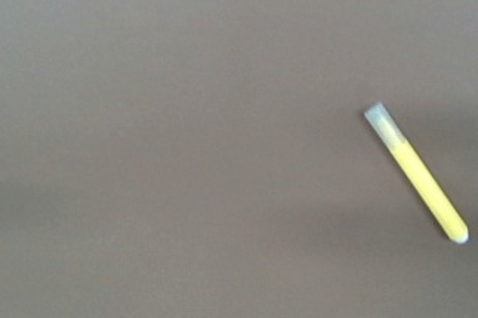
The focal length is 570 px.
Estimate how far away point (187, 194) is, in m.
0.460
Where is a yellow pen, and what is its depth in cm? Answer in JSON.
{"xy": [418, 173], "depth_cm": 44.4}
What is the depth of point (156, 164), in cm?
45.4
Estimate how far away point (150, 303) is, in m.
0.483
